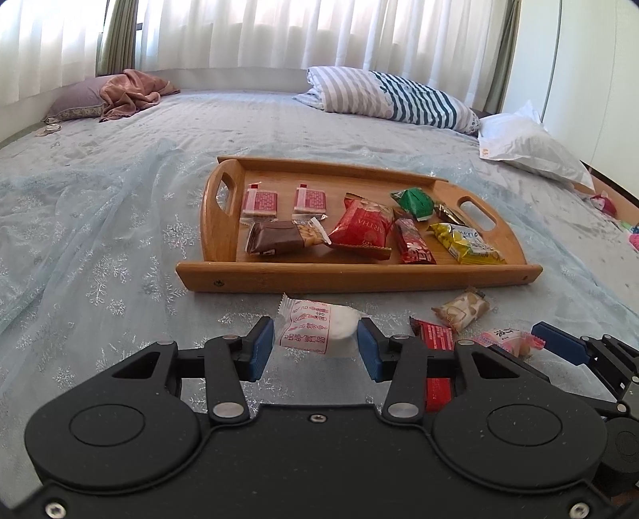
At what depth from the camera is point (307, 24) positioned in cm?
127.6

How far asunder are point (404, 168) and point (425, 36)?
1.477 m

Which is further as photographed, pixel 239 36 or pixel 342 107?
pixel 239 36

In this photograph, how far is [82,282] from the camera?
7.34 inches

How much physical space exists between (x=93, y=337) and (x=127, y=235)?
0.123m

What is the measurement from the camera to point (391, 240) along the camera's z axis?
0.303m

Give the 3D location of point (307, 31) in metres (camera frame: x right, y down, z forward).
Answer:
(-0.056, -1.194, 1.299)

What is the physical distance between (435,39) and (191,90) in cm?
147.7

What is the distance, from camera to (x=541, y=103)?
3.697ft

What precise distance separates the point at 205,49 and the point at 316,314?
5.587ft

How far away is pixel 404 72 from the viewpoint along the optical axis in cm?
148.3

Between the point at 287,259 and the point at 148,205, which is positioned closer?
the point at 287,259

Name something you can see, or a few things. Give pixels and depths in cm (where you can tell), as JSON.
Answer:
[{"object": "wooden tray", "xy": [360, 276], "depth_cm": 22.9}, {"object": "white pillow", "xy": [531, 148], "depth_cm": 84.1}, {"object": "pink blanket", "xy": [132, 92]}, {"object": "pastry", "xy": [505, 339], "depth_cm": 18.2}, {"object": "striped pillow", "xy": [391, 98], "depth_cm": 117.0}, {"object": "pale blue snowflake bedspread", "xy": [100, 240], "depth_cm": 23.0}]

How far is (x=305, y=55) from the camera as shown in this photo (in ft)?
4.505

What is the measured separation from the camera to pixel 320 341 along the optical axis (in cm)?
14.4

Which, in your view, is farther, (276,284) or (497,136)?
(497,136)

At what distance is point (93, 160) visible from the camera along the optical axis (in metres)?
0.415

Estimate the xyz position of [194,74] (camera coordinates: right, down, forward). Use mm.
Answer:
(-689, -984, 1346)
